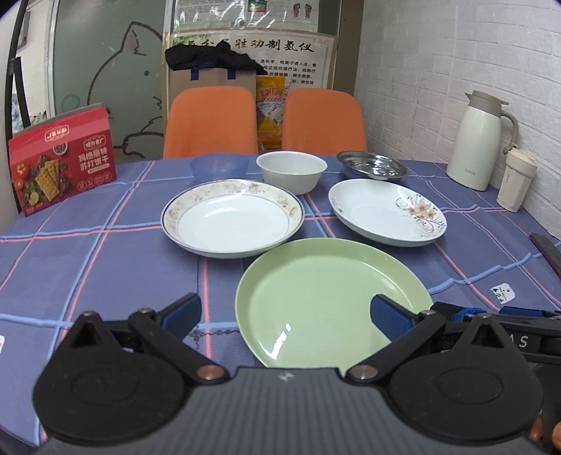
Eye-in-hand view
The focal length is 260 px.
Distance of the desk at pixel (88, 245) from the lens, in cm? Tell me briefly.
About 27.2 cm from the camera.

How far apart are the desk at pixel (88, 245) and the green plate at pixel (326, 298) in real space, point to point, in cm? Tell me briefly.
Best guess: 30.9 cm.

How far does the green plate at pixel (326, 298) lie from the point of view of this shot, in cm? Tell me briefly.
Close to 24.5 cm.

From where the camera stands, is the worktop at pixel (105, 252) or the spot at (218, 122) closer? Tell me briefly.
Pretty sure it's the worktop at pixel (105, 252).

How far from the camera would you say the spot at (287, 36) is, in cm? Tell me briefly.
113.3 cm.

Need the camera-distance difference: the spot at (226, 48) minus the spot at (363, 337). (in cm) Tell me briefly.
Roughly 84.2 cm.

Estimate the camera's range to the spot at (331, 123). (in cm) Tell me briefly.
It's roughly 101.8 cm from the lens.

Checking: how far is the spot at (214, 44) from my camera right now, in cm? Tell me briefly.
About 108.8 cm from the camera.

